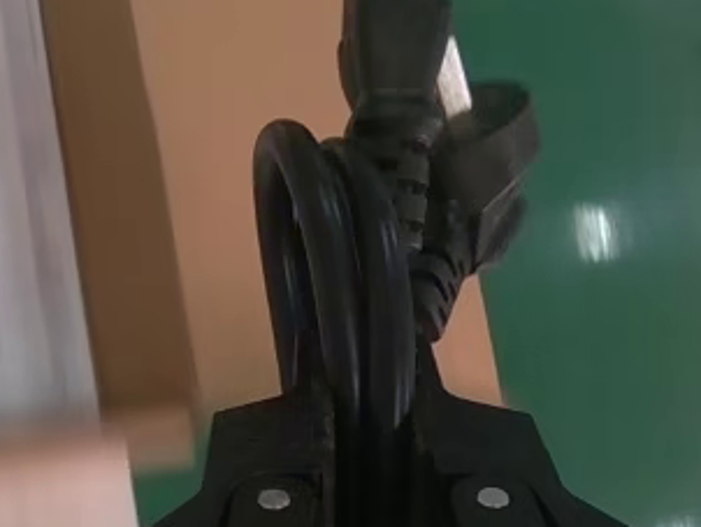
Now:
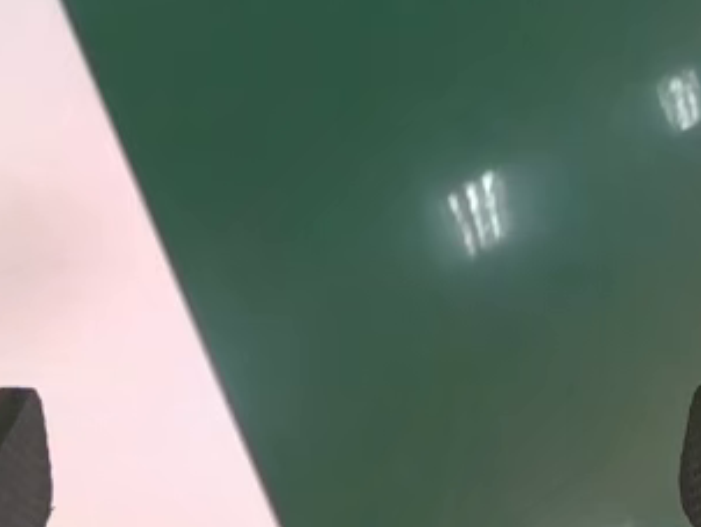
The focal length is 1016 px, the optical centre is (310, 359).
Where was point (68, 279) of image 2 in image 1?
out of view
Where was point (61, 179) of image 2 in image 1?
out of view
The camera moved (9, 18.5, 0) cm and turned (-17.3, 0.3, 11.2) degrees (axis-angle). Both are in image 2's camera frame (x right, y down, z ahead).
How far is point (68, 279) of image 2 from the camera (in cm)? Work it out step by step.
Match in image 1: out of view, so can't triangulate
Depth by eye: about 37.3 cm
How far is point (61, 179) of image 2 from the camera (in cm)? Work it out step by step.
Match in image 1: out of view, so can't triangulate
Depth by eye: about 37.5 cm
